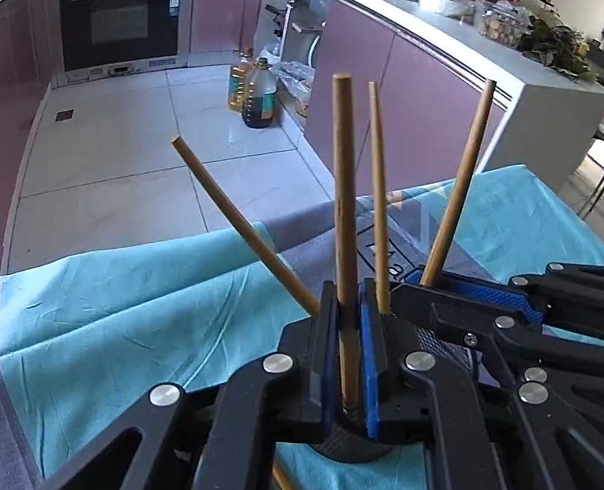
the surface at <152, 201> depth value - 4 ft
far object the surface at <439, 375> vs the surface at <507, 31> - The surface at <507, 31>
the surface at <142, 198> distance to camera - 4 ft
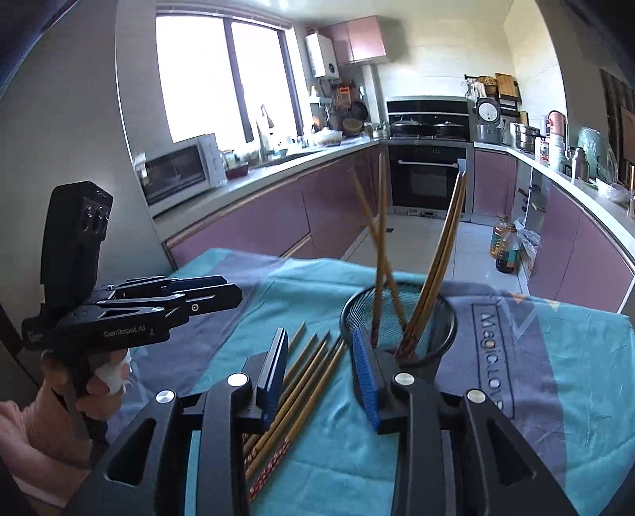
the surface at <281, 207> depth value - 4 ft
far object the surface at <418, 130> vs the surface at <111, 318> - The surface at <418, 130>
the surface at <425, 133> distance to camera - 6 ft
